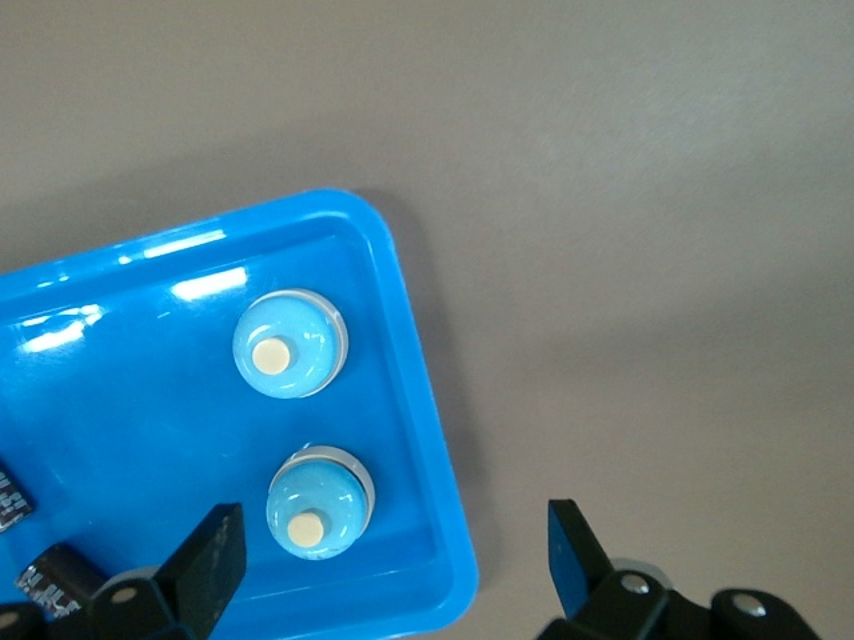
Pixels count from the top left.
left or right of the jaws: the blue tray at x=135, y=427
Looks like left.

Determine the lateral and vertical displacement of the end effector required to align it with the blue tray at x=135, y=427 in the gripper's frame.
You'd move 0.175 m to the left and 0.026 m down.

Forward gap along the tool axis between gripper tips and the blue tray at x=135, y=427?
Something like 0.162 m.

